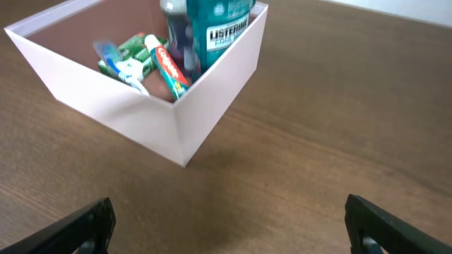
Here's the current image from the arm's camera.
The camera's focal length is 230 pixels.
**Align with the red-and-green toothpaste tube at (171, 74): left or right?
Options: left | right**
left

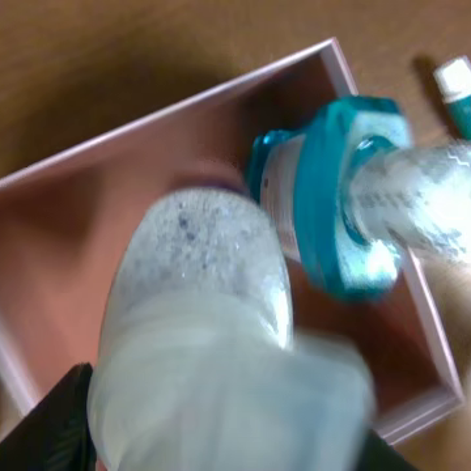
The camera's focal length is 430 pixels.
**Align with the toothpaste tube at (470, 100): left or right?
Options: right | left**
right

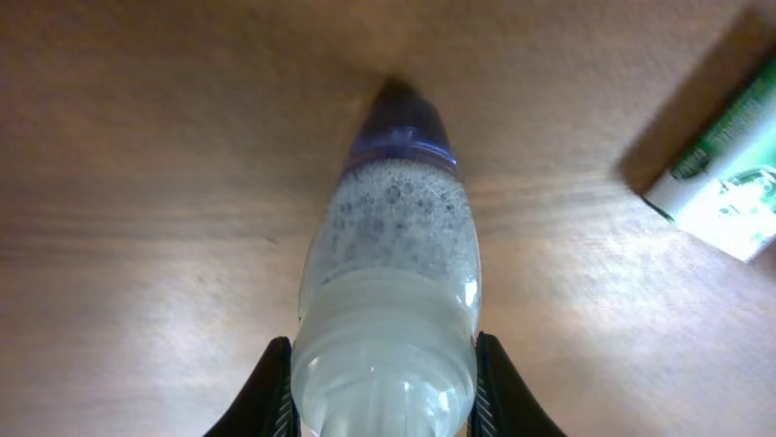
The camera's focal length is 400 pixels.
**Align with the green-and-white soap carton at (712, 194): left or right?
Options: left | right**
right

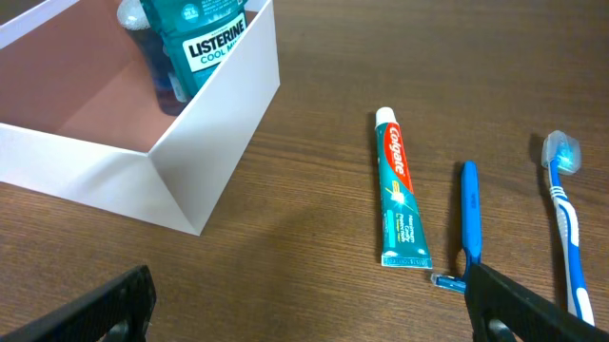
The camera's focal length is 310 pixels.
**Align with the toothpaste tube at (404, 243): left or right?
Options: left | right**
right

